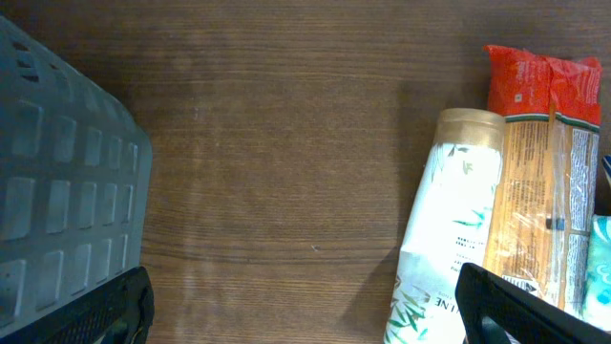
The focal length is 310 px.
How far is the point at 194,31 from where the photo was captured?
0.959 feet

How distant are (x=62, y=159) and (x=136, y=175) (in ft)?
0.31

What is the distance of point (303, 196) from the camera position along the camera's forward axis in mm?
273

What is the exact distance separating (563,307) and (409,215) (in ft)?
0.40

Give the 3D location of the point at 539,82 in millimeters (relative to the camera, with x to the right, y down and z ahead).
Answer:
(177, -68, 232)

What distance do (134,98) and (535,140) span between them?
1.115 feet

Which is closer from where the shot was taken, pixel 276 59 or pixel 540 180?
pixel 540 180

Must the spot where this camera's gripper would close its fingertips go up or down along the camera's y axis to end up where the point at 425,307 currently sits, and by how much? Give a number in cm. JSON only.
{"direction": "down", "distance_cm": 6.6}

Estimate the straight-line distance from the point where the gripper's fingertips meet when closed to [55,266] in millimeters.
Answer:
145

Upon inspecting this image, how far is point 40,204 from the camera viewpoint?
14.5 cm

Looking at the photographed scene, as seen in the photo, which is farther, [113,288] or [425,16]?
[425,16]

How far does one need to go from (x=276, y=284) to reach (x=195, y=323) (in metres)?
0.08

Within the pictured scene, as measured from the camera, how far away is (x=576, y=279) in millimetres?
219

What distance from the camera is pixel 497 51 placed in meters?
0.25

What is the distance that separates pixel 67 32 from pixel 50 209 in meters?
0.24

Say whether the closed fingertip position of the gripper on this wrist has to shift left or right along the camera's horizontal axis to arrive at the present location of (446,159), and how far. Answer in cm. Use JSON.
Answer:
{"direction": "right", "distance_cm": 10.7}

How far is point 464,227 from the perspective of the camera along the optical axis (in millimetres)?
228

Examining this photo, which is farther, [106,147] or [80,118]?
[106,147]

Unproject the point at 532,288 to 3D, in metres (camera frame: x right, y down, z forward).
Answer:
(0.161, 0.082, 0.219)

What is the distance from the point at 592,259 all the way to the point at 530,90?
0.13 meters

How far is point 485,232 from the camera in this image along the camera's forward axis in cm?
23.0

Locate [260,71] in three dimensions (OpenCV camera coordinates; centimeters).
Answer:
(-4.3, -9.4, 28.6)

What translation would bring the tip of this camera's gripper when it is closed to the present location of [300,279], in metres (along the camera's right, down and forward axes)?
(-0.004, 0.058, 0.171)

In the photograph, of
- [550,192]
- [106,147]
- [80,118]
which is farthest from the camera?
[550,192]

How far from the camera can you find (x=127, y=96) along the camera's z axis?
0.29 meters

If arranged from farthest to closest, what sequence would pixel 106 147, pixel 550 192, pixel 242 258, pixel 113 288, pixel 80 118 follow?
pixel 242 258
pixel 550 192
pixel 106 147
pixel 80 118
pixel 113 288

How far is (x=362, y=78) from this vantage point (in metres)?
0.28
